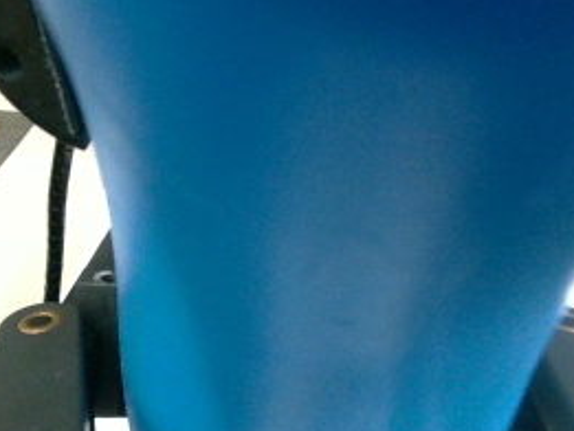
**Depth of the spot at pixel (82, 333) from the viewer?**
~7.5 centimetres.

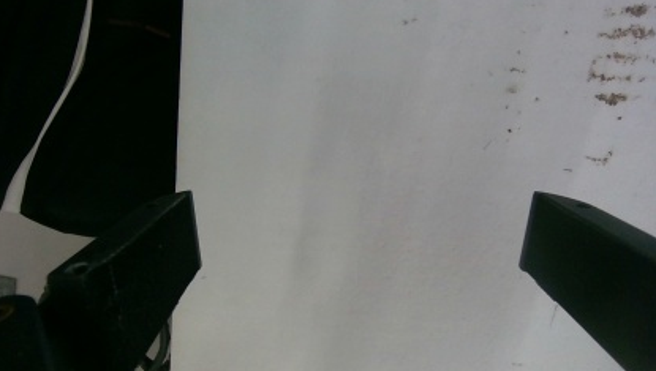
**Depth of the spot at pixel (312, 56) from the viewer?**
~18.6 centimetres.

